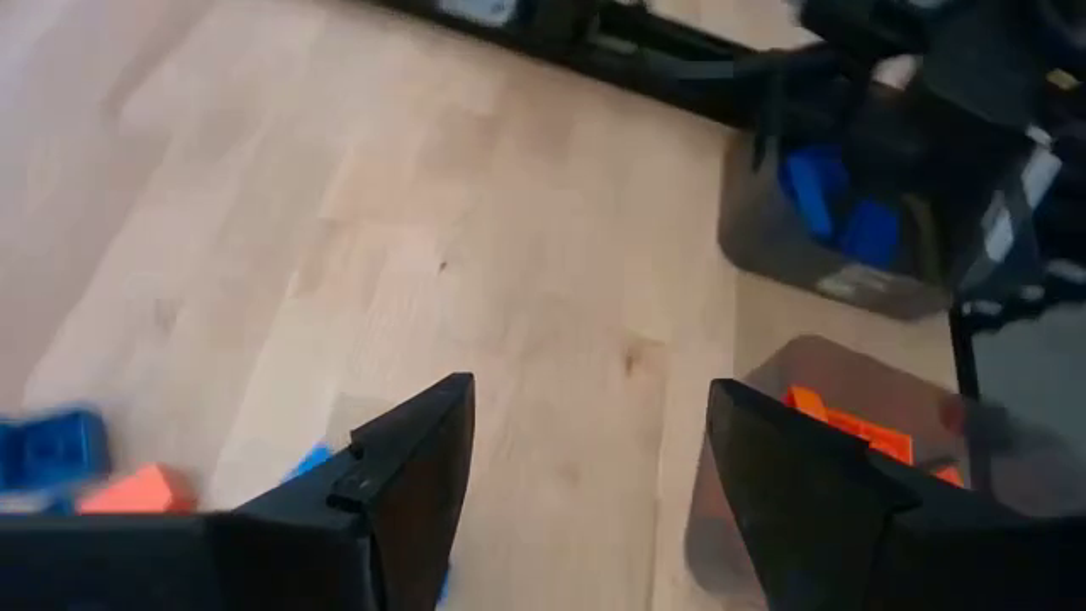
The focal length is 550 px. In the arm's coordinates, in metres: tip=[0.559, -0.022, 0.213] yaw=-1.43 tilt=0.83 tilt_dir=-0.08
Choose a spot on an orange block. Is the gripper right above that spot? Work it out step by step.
Orange block: pixel (153, 491)
Spot straight below the gripper: (477, 516)
Gap right in the picture ≈ -0.144 m
Gap up in the picture ≈ 0.003 m
Picture right, in the arm's axes = (cos(yaw), sin(yaw)) = (cos(-1.43), sin(-1.43)) = (0.140, -0.990)
Picture up, in the arm's axes = (-sin(yaw), cos(yaw)) = (0.990, 0.140)
Move = gap right × picture right + gap up × picture up = -0.144 × (0.140, -0.990) + 0.003 × (0.990, 0.140) = (-0.017, 0.143) m
Target = tip + move = (0.559, -0.022) + (-0.017, 0.143) = (0.542, 0.121) m
Length of the move = √((-0.017)² + 0.143²) = 0.144 m
Lined up (within 0.02 m)? 0.144 ≥ 0.02, so no
